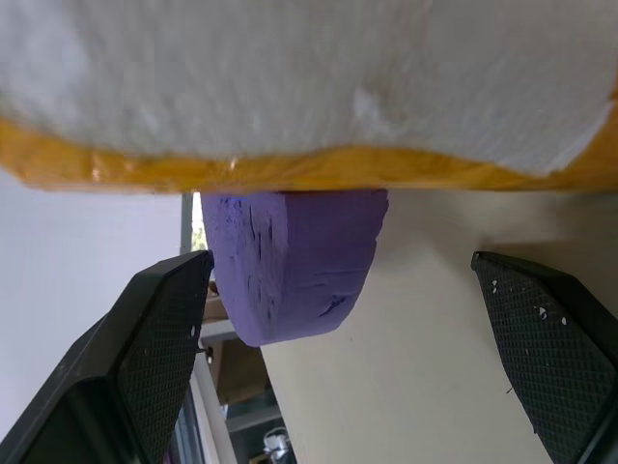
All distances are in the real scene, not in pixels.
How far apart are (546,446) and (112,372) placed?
7.9cm

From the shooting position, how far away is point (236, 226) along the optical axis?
0.105 meters

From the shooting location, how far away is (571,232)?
0.083 meters

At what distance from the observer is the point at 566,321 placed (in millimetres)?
66

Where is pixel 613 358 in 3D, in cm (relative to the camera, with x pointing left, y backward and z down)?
(-4.7, -5.8, 1.9)

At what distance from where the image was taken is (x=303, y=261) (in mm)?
78

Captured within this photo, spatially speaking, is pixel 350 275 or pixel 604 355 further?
pixel 350 275

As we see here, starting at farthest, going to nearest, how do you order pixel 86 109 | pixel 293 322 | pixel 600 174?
pixel 293 322 → pixel 600 174 → pixel 86 109

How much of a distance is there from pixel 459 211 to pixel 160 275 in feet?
0.266

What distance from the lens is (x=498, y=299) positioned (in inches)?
3.48

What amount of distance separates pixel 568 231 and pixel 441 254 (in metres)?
0.036

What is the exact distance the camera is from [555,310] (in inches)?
2.71

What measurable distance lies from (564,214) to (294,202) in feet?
0.199

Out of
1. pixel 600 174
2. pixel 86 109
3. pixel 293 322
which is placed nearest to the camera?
pixel 86 109

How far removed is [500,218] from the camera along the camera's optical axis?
3.83 inches

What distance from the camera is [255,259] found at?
3.65 inches

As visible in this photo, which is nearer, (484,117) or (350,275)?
(484,117)

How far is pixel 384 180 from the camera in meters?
0.062

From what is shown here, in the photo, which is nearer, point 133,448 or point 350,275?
point 133,448

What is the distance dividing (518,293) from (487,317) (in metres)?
0.025

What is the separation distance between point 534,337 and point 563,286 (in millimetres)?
12

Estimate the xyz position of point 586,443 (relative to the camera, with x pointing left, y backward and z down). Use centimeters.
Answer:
(-4.7, -6.3, 3.5)

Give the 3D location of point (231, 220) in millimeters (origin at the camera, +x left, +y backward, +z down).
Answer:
(23, -112, -4)
